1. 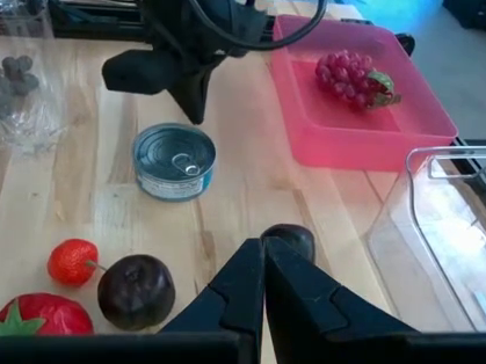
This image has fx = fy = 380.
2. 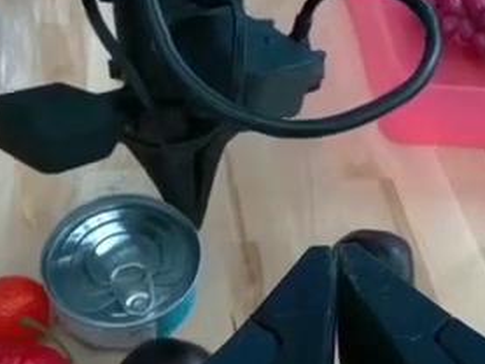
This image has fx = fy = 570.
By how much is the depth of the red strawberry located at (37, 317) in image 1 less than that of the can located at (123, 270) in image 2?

7.6 cm

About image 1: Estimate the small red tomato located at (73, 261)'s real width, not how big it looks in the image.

3.6 cm

